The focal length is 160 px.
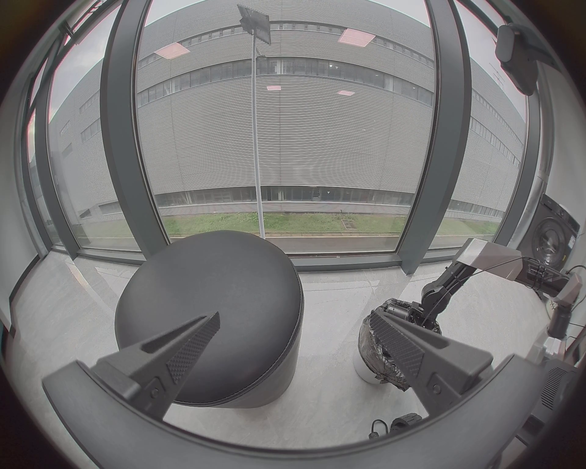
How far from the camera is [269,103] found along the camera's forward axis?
0.47m

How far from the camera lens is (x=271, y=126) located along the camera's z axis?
0.52 metres

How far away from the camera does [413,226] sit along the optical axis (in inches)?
28.44

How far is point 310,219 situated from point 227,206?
0.39 meters

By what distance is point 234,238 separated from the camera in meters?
0.29

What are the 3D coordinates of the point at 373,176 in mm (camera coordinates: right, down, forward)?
(356, -267, 642)

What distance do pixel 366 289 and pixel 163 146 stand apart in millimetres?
1154

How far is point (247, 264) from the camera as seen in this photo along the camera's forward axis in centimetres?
23.4

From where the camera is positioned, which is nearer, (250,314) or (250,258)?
(250,314)

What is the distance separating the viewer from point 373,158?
59.6 centimetres

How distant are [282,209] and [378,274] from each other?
0.62m

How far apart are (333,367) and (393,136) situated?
0.93m

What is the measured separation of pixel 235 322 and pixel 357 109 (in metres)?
0.74

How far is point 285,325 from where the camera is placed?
0.552 feet

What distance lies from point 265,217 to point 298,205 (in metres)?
0.18

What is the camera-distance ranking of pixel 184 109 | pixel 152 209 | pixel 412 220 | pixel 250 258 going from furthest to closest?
pixel 412 220, pixel 152 209, pixel 184 109, pixel 250 258

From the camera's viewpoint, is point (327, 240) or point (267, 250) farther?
point (327, 240)

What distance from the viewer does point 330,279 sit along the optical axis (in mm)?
782

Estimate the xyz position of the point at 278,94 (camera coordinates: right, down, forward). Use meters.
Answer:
(-0.055, -0.513, 0.456)

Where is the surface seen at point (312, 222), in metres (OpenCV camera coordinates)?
(0.092, -0.064, 0.764)

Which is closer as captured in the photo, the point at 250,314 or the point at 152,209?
the point at 250,314

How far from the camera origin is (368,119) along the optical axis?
1.665 feet

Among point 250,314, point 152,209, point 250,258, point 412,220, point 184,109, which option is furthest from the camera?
point 412,220
